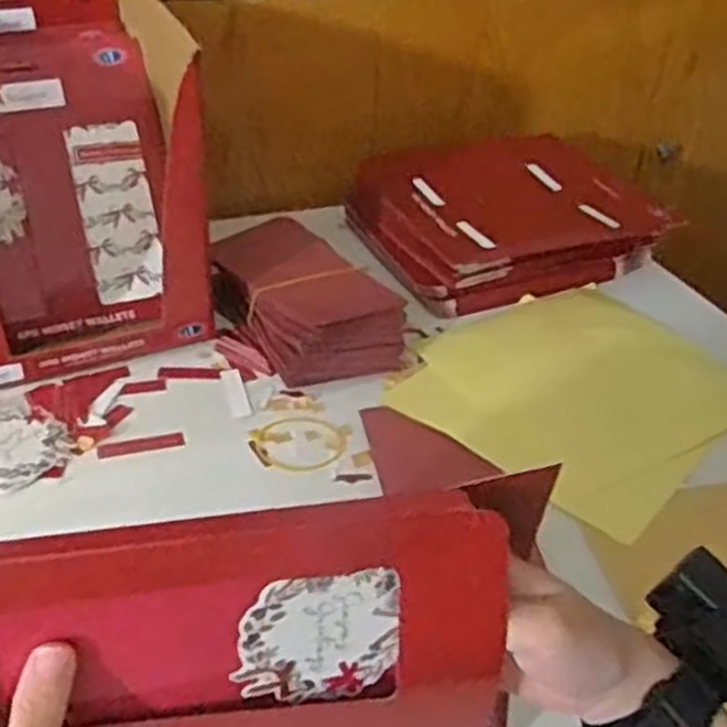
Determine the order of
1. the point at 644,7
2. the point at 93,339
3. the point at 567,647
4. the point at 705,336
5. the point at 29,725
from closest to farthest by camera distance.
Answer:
the point at 29,725, the point at 567,647, the point at 93,339, the point at 705,336, the point at 644,7

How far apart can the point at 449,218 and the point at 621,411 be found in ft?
0.85

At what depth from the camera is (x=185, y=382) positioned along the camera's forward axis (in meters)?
0.67

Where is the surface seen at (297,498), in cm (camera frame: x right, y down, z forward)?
(-4.5, 9.2, 58.1)

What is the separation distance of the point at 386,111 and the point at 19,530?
0.60 meters

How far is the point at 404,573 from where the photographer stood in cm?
31.6

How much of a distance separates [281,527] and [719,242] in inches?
50.90

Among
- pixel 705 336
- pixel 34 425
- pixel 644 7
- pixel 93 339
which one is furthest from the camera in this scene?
pixel 644 7

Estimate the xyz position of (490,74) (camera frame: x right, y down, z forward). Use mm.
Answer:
(145, -330, 954)

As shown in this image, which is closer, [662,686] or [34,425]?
[662,686]

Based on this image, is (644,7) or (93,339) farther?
(644,7)

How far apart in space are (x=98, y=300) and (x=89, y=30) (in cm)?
23.4

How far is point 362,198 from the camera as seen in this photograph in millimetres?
834

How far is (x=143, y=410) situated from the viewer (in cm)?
63.3

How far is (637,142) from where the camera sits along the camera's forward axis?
1.11m

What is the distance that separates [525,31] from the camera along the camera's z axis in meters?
1.03

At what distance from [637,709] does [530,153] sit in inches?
26.18

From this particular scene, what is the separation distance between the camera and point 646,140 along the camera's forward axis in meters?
1.12

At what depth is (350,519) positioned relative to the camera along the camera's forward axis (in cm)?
31.2

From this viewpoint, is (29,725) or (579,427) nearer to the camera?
(29,725)

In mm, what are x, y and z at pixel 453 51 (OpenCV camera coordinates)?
(99, -345, 924)

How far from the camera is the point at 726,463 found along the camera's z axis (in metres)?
0.63

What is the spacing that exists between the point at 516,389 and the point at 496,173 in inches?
12.98
